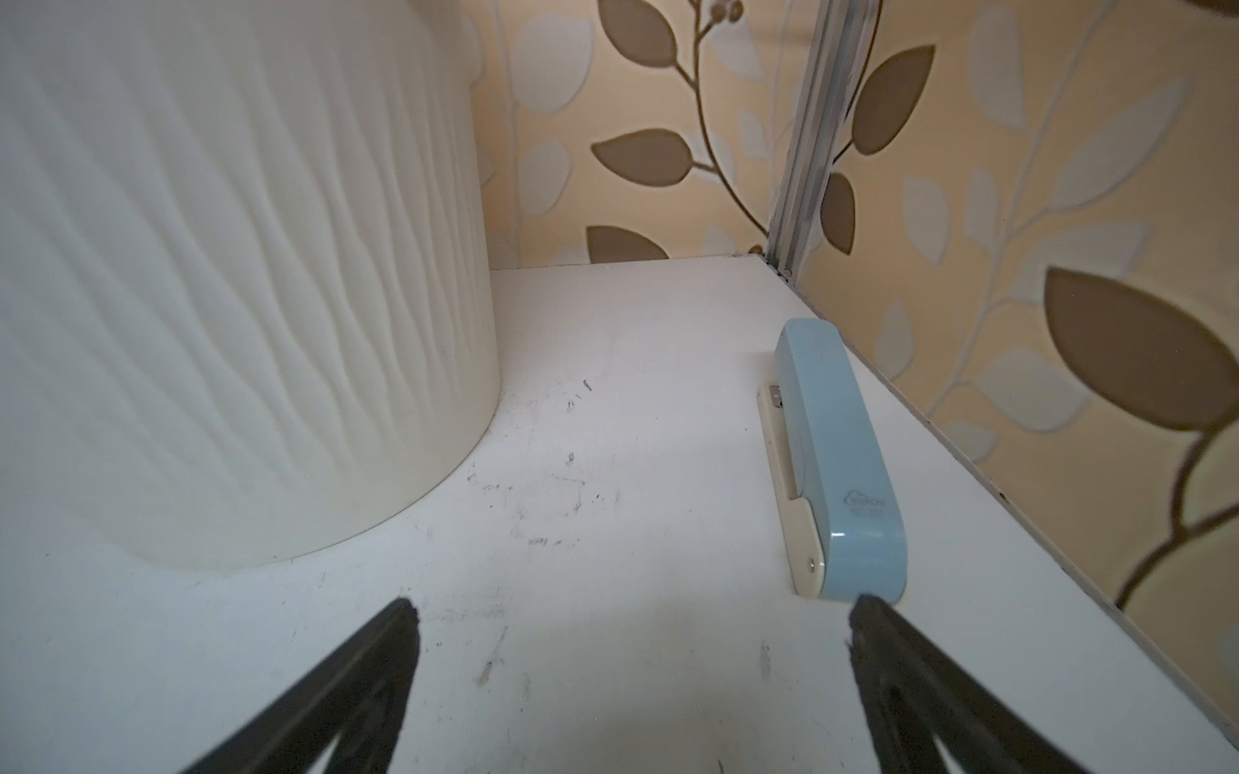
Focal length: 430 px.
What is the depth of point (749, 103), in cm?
45.4
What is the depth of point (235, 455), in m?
0.168
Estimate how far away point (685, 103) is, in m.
0.442
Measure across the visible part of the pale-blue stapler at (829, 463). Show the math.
Physical span ≈ 6.2 cm
Edges: (771, 475), (882, 453)
Span in pixels = sqrt((882 - 771)^2 + (475 - 453)^2) = 113 px
